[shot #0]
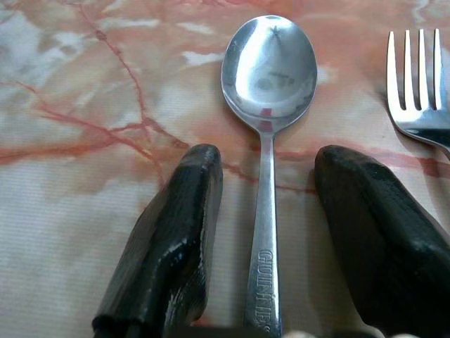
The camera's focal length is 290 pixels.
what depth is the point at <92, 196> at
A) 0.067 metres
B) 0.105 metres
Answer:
B)
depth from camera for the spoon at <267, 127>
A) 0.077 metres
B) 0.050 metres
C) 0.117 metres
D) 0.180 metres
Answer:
C)
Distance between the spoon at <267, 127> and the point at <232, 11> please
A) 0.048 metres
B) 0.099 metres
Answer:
B)
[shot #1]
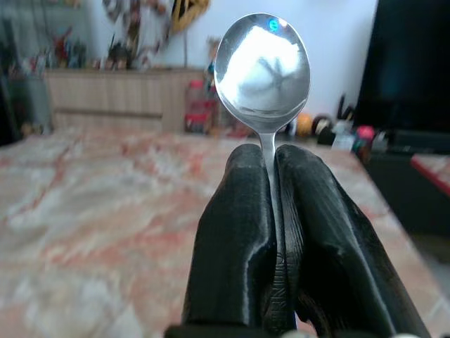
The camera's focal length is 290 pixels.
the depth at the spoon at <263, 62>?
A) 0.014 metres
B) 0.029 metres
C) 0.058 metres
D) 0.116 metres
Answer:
D)
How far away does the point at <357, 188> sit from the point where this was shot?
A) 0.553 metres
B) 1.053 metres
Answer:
A)
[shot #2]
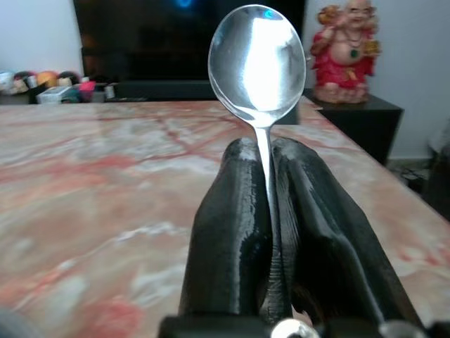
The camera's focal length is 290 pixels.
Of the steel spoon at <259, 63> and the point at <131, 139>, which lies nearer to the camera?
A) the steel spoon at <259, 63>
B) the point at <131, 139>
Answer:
A)
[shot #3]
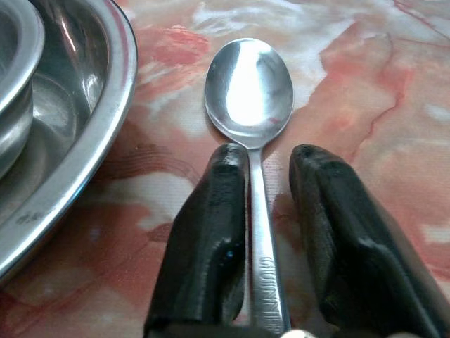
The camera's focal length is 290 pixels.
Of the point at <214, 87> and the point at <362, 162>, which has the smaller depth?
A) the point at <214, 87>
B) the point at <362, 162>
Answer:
B)
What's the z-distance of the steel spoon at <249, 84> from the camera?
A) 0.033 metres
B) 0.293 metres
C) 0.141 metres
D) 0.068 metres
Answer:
C)
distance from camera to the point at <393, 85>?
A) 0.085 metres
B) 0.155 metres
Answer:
B)
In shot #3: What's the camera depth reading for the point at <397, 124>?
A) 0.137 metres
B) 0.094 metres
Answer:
A)
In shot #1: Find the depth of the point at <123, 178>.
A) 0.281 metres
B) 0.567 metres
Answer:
B)
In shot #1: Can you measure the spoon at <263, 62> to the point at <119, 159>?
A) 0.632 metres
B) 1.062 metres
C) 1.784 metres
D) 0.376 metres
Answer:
A)
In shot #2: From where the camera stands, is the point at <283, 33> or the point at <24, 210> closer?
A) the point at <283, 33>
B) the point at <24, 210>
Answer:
A)
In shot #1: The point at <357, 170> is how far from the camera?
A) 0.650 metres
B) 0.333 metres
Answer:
A)
